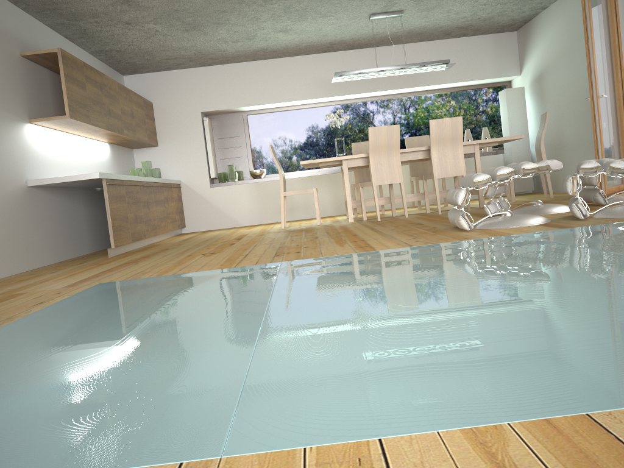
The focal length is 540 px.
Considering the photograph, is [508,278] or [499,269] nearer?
[508,278]

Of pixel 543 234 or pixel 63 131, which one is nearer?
pixel 543 234

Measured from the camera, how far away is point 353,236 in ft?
14.4

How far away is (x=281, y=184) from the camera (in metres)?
6.47

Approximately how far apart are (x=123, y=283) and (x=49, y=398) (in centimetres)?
197

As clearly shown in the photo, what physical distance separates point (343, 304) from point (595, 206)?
3.53 metres

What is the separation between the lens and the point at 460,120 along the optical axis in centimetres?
577

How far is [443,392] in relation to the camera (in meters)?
1.01

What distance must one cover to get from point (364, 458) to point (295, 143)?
313 inches

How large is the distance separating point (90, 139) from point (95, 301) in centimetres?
446

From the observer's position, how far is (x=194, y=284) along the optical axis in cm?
276

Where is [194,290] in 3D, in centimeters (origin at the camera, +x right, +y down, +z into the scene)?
(-56, 34, 257)

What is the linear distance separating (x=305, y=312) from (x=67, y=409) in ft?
2.73

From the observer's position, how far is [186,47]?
7005 mm

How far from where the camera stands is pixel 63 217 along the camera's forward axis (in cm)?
553

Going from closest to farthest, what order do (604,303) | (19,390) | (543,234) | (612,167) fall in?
(19,390) < (604,303) < (543,234) < (612,167)

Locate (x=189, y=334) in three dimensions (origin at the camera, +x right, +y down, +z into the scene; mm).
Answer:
(-384, 366, 1690)

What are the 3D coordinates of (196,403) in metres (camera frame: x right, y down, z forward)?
(-0.24, 0.38, 1.10)

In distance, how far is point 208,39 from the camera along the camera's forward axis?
6.80 metres

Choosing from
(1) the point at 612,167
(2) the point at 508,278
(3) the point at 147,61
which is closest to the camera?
(2) the point at 508,278

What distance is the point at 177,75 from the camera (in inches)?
319

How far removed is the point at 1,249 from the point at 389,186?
3998mm

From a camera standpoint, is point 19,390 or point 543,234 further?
point 543,234
